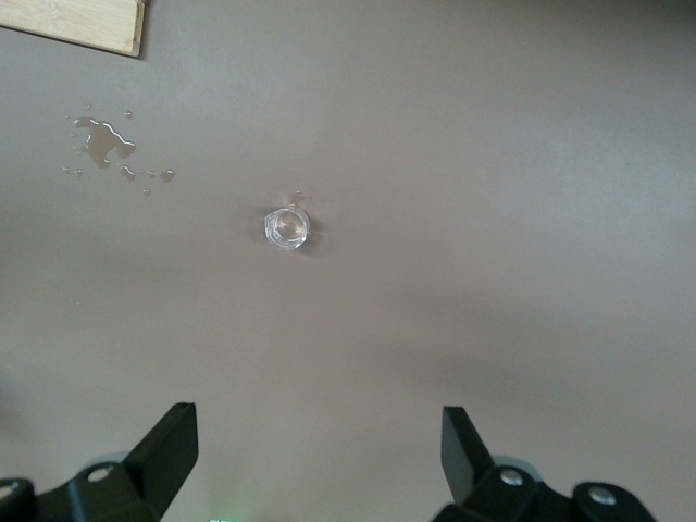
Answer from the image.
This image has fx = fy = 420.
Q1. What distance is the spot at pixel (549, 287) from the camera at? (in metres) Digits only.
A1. 0.569

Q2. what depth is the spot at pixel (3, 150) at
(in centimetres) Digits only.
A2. 53.3

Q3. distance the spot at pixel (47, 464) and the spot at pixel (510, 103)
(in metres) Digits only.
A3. 0.836

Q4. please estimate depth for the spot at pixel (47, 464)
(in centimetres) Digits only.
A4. 63.2

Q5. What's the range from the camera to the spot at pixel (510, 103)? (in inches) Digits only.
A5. 20.4

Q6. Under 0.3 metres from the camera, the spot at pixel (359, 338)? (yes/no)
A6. no

